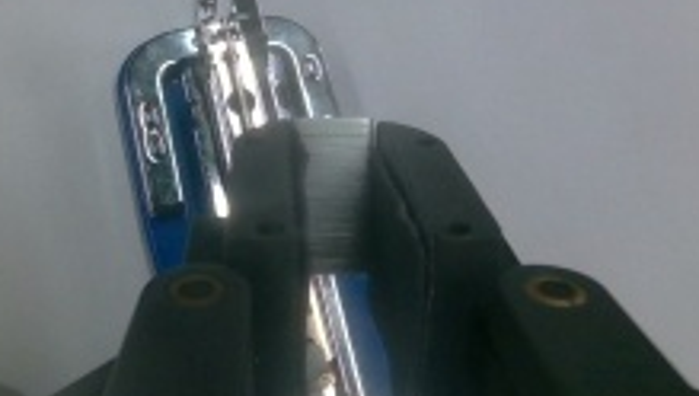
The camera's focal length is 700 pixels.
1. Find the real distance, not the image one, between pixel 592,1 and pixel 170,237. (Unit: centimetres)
15.1 cm
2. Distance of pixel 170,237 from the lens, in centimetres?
16.8 cm
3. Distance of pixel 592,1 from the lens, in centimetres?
22.5 cm
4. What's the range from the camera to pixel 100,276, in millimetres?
174 mm
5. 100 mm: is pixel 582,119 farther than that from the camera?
yes
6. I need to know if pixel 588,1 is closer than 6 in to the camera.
no
